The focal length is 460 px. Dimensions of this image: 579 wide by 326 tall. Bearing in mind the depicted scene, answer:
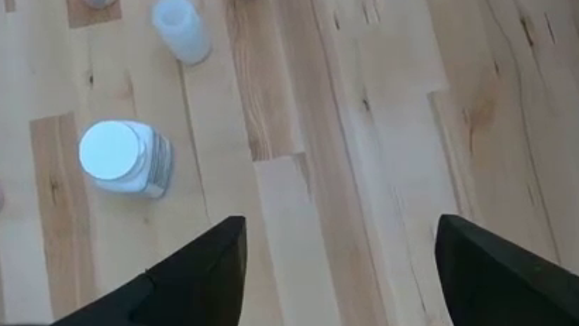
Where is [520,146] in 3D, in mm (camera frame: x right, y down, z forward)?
(192, -14, 374)

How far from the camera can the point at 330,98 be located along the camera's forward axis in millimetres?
383

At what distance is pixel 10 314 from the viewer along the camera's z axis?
1.186 ft

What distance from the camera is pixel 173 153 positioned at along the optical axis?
37.8 centimetres

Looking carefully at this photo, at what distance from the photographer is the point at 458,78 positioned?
1.259ft

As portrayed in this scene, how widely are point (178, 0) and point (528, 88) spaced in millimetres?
294

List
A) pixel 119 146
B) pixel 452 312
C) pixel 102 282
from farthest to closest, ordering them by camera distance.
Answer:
pixel 102 282, pixel 119 146, pixel 452 312

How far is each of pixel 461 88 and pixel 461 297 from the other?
1.063 ft

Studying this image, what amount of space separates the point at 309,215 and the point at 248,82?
0.122 meters

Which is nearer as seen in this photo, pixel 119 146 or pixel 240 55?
pixel 119 146

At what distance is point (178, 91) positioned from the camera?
1.268ft

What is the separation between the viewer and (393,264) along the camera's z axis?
0.362 m

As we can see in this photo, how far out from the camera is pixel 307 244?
1.199ft

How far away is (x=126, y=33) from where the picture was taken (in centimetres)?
39.5

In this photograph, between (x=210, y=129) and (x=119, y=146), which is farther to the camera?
(x=210, y=129)

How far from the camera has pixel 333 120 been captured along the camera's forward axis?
380mm

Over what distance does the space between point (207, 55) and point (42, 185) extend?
0.563ft

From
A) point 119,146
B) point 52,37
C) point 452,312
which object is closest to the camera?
point 452,312

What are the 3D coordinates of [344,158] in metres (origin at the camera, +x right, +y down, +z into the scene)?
(0.045, -0.004, 0.375)

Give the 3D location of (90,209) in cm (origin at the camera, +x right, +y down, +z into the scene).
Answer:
(-16.0, 3.7, 37.3)

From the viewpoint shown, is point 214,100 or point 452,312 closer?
point 452,312

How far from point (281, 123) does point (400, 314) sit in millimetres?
179

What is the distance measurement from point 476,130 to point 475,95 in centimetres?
3.0
